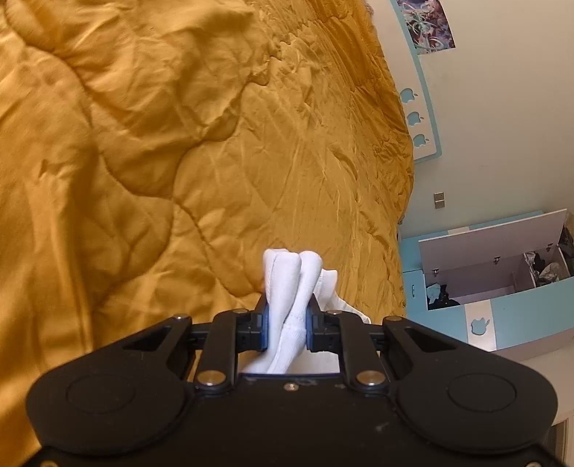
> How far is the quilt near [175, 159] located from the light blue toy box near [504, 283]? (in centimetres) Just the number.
272.6
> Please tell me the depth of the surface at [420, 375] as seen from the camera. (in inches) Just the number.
2.2
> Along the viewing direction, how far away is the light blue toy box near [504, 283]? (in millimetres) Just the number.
1870
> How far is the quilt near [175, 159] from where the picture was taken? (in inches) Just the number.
6.2
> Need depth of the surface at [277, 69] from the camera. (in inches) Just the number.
12.7
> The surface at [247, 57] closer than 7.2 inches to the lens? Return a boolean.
False
